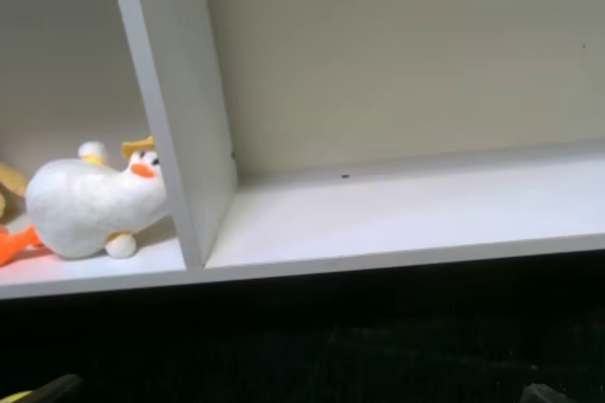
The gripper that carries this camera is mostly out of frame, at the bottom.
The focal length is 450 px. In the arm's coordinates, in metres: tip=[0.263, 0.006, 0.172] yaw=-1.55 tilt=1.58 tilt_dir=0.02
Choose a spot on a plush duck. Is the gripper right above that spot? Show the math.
Plush duck: pixel (94, 204)
Spot straight below the gripper: below the image
Error right in the image ≈ -0.158 m
Error up in the image ≈ 0.219 m
Image right, in the arm's axes = (cos(yaw), sin(yaw)) = (cos(-1.55), sin(-1.55)) = (0.021, -1.000)
Image up, in the arm's axes = (-sin(yaw), cos(yaw)) = (1.000, 0.021)
Move = error right × image right + error up × image up = -0.158 × (0.021, -1.000) + 0.219 × (1.000, 0.021) = (0.216, 0.163) m
Target = tip + move = (0.263, 0.006) + (0.216, 0.163) = (0.479, 0.169) m
Distance to move = √(0.216² + 0.163²) = 0.271 m
Lined up (within 0.02 m)? 0.271 ≥ 0.02, so no
